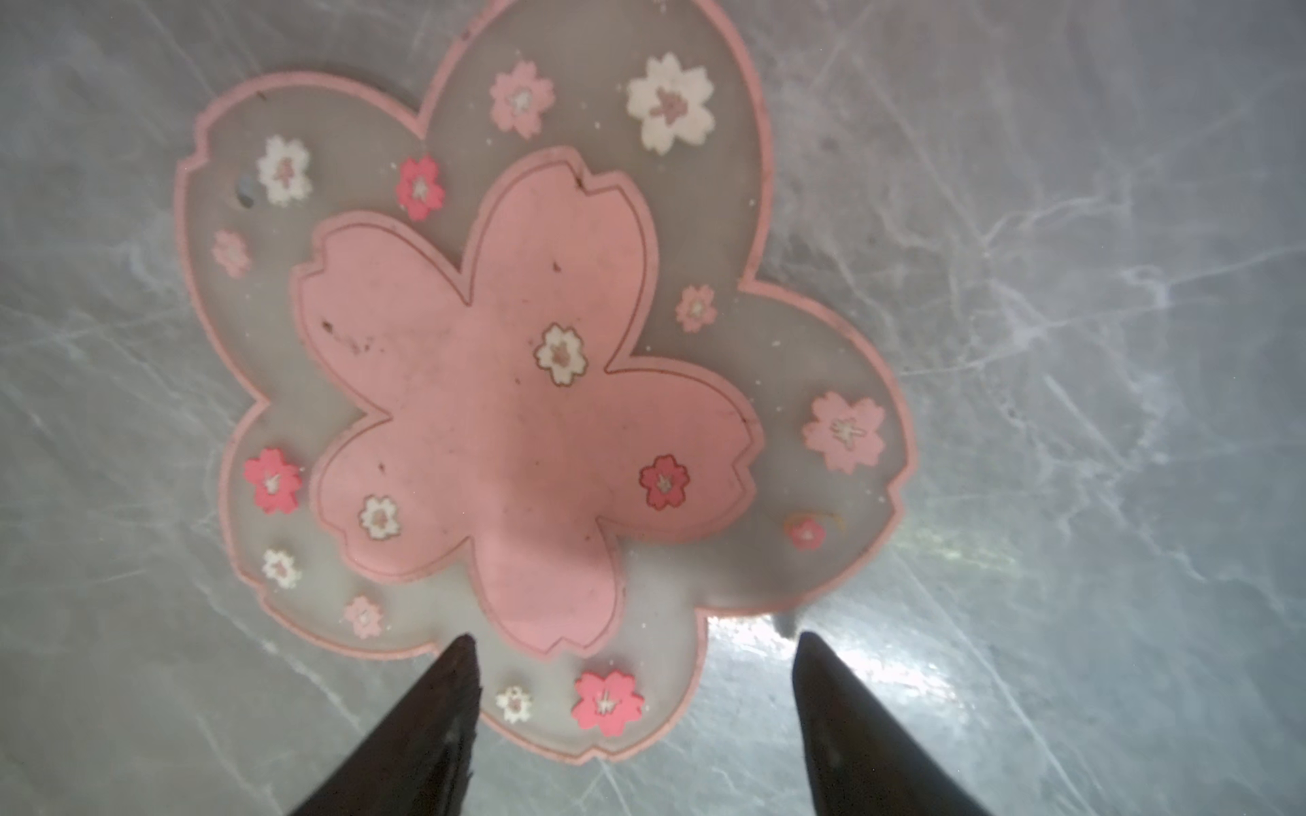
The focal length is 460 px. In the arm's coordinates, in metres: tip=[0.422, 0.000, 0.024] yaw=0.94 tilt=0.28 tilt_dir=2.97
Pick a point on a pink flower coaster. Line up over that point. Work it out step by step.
Pink flower coaster: at (509, 395)
Spot straight below the gripper: (638, 628)
Offset right in the picture ≈ -0.027 m
Offset up in the picture ≈ 0.051 m
Picture right, in the arm's axes = (cos(yaw), sin(yaw)) = (cos(0.94), sin(0.94)) = (0.590, 0.808)
Picture up, in the arm's axes = (-sin(yaw), cos(yaw)) = (-0.808, 0.590)
Move = offset right * picture right + offset up * picture up = -0.027 * (0.590, 0.808) + 0.051 * (-0.808, 0.590) = (-0.057, 0.008) m
Target = tip + move = (0.422, 0.000) + (-0.057, 0.008) = (0.365, 0.008) m
Length of the move = sqrt((-0.057)^2 + 0.008^2) = 0.058 m
Lined up already (within 0.02 m)? 0.058 >= 0.02, so no
